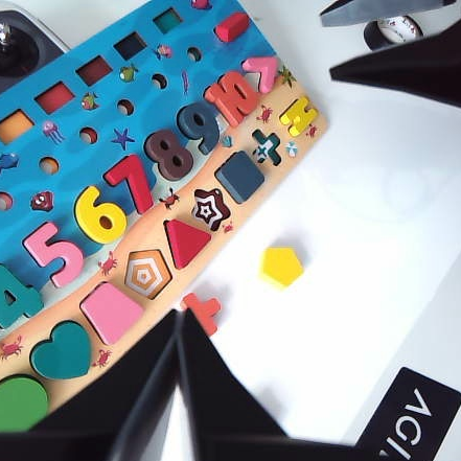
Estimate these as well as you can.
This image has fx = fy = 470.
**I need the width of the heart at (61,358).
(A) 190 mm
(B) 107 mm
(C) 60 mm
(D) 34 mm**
(D)

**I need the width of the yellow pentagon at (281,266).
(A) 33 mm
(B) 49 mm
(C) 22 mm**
(A)

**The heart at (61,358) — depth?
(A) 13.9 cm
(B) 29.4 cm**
(B)

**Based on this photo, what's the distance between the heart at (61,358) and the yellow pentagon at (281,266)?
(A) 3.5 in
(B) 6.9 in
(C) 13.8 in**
(B)

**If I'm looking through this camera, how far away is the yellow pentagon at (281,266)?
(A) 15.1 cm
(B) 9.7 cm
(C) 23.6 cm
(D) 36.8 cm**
(D)

